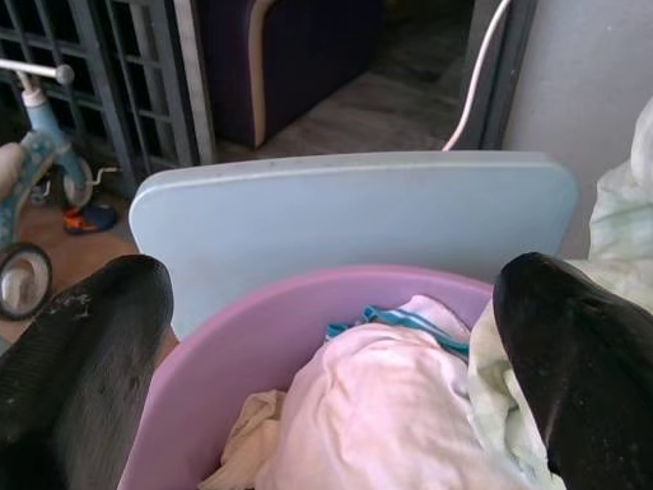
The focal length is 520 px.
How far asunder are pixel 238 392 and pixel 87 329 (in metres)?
0.35

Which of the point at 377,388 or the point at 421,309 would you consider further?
the point at 421,309

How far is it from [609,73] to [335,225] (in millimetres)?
602

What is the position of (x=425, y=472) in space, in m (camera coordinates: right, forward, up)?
(0.057, 0.294, -0.131)

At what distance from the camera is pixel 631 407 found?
0.07 meters

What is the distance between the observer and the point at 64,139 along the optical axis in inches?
49.72

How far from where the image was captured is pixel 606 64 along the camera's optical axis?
0.80 m

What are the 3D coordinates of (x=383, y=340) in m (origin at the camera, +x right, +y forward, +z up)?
(0.043, 0.390, -0.073)

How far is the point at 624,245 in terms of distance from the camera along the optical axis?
1.002ft

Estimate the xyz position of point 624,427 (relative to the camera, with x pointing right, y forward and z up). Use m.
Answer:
(0.038, 0.067, -0.023)

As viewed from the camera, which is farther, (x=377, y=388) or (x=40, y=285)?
(x=40, y=285)

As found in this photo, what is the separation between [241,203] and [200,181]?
38 mm

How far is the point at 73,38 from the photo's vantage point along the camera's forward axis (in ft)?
3.99

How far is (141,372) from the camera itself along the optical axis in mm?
86

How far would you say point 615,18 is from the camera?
2.483 ft

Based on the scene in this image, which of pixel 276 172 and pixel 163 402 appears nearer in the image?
pixel 163 402

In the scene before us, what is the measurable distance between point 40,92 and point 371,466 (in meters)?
1.24

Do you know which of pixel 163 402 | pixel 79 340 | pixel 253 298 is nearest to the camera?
pixel 79 340

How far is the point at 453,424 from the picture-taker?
0.32 m

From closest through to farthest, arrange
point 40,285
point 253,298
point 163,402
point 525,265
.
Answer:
1. point 525,265
2. point 163,402
3. point 253,298
4. point 40,285

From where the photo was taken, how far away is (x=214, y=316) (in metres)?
0.38

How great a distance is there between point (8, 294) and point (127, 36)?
0.65m

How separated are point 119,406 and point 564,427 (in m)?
0.07
